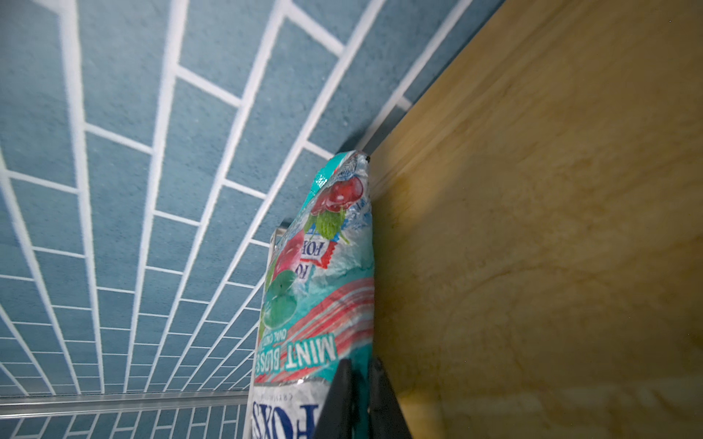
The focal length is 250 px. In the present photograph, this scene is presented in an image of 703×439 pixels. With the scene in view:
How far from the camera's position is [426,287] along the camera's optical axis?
107 mm

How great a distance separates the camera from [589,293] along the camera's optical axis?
6.4 cm

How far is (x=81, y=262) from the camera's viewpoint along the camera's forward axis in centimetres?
25.2

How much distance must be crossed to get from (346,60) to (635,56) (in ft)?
0.42

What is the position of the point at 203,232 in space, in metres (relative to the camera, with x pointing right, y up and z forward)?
(-0.152, -0.003, 0.245)

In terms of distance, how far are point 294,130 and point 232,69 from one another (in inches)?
1.92

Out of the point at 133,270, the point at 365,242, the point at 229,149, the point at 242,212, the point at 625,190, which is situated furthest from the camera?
the point at 133,270

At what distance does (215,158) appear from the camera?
0.19m

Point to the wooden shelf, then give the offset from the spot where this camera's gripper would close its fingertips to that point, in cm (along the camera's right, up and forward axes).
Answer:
(533, 227), offset (5.7, 5.1, -1.5)

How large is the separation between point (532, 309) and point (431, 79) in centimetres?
14.8

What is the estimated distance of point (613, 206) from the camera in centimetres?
6.5

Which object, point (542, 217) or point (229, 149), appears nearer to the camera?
point (542, 217)

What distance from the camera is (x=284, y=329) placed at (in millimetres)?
121

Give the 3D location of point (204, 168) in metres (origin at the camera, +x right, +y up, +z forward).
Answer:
(-0.120, 0.045, 0.194)

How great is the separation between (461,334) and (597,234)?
4.9 centimetres

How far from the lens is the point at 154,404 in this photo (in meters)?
0.67

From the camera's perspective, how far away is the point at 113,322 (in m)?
0.35

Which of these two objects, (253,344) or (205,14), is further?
(253,344)
